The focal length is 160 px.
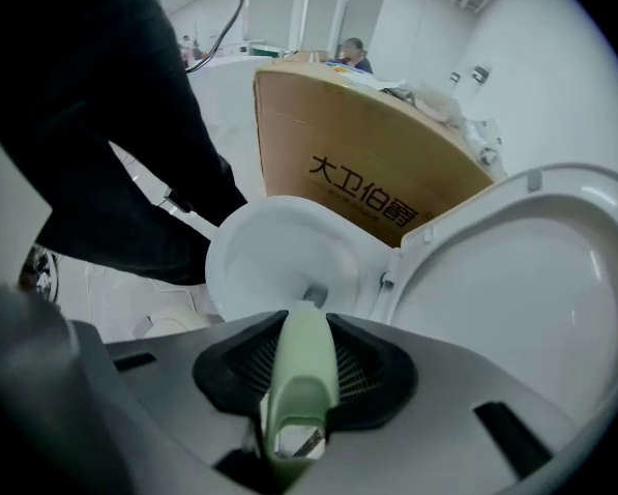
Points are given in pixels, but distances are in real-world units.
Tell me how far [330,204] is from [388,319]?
0.410m

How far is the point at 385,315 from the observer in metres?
0.251

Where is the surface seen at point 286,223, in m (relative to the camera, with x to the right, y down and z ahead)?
(-0.065, -0.069, 0.438)

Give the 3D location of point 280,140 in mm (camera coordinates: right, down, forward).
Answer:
(-92, -337, 427)

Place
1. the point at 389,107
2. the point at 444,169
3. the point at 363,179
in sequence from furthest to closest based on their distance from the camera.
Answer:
the point at 363,179
the point at 444,169
the point at 389,107

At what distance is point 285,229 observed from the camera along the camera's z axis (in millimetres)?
447

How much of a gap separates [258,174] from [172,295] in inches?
35.35

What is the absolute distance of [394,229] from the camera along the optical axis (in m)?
0.454

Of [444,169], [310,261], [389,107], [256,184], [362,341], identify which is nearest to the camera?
[362,341]

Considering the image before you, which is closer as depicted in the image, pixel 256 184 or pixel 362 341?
pixel 362 341

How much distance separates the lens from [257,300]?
376mm

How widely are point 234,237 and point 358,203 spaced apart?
0.371 metres

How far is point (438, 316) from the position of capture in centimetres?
16.6

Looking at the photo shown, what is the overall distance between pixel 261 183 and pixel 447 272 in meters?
1.062

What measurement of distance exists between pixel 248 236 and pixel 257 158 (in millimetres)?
931

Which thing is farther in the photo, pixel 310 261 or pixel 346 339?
pixel 310 261

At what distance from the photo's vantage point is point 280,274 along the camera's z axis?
483mm

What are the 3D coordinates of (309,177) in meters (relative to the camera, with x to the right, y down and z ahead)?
(0.000, -0.232, 0.490)

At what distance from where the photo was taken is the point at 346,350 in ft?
0.276

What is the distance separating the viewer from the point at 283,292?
479 mm

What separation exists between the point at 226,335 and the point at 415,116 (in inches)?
16.25

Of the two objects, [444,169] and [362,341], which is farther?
[444,169]

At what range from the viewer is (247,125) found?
3.760 feet
